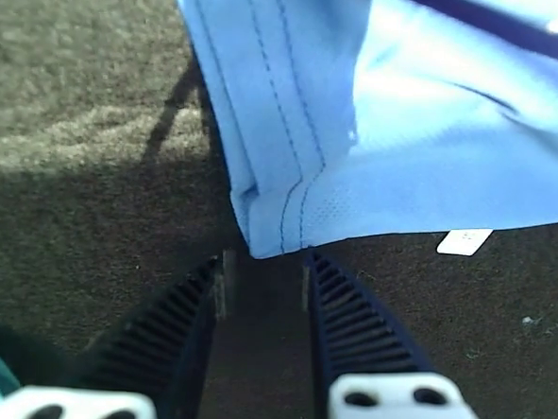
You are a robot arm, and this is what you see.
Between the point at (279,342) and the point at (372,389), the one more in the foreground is the point at (372,389).
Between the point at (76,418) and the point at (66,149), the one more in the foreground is the point at (76,418).
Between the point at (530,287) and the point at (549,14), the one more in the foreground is the point at (549,14).
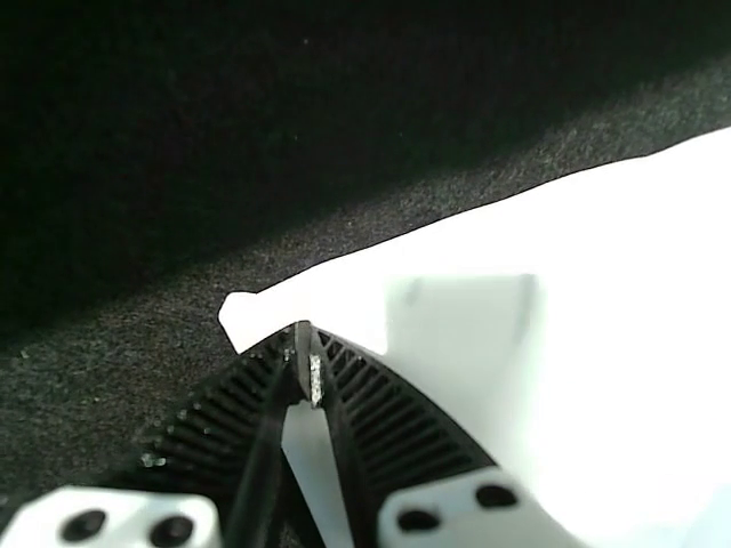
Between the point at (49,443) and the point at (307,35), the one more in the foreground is the point at (307,35).
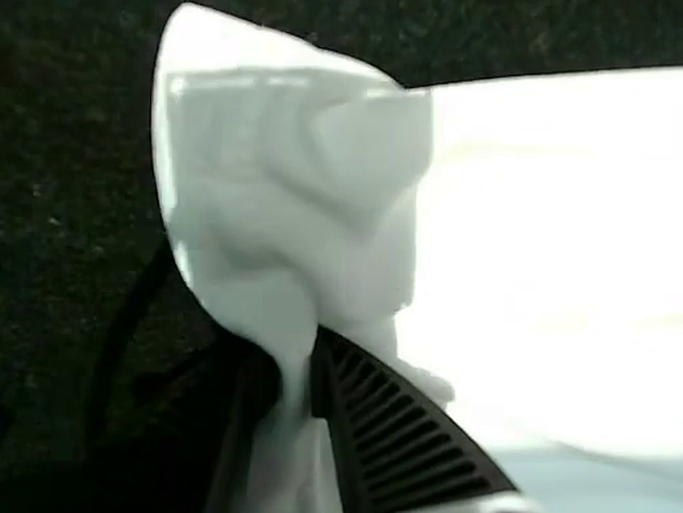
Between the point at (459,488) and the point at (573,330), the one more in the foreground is the point at (459,488).
